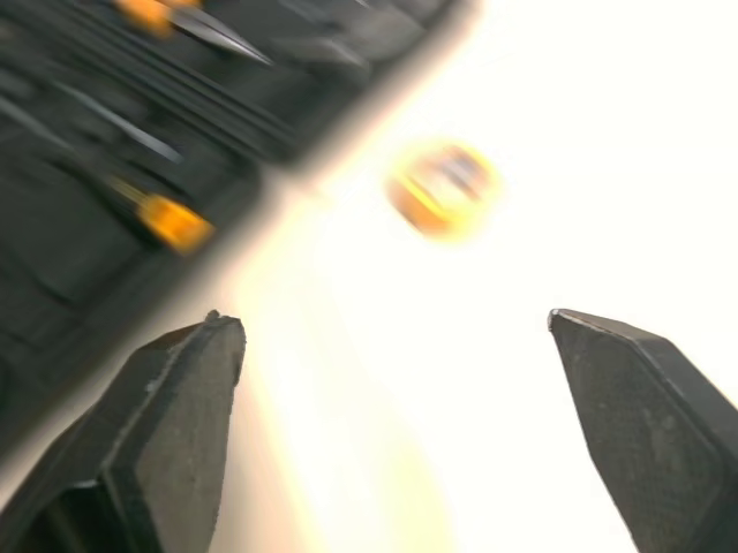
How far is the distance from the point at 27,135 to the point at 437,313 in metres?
0.230

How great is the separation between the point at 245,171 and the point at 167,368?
17.3 cm

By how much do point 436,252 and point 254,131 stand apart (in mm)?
110

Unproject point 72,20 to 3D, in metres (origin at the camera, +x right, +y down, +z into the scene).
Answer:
(-0.172, -0.148, 0.259)

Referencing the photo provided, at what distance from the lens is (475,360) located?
19.8 centimetres

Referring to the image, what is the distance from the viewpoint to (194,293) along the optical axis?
209 mm

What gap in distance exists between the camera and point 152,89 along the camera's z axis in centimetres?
24.0

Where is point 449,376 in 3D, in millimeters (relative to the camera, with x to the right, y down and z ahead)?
(34, 43, 194)

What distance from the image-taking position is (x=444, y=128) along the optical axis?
0.855 feet

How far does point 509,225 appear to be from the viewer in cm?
23.3

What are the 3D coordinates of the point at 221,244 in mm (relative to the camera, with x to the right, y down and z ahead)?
(-68, -15, 208)

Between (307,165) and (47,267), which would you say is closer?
(47,267)

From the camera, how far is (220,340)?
8.7 cm

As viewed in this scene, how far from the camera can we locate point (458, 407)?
187 mm

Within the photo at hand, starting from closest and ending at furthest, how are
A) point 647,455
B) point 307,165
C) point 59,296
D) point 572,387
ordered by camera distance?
point 647,455 < point 572,387 < point 59,296 < point 307,165

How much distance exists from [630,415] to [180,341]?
74 millimetres

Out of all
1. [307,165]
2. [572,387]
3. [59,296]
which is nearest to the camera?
[572,387]

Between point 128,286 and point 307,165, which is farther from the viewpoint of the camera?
point 307,165

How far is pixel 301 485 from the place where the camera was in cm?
17.2

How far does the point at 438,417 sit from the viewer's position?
0.609 feet

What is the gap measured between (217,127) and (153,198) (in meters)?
0.050

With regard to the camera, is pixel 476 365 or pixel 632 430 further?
pixel 476 365

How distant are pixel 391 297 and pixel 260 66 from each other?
5.88 inches
